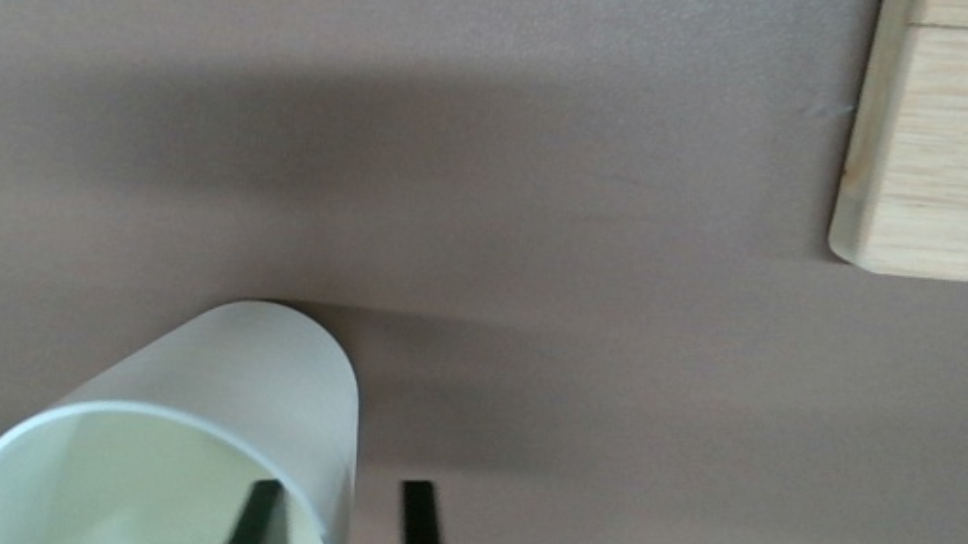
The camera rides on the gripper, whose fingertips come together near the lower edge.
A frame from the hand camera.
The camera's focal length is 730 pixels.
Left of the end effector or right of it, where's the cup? Left.
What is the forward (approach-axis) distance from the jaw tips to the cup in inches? 0.8in.
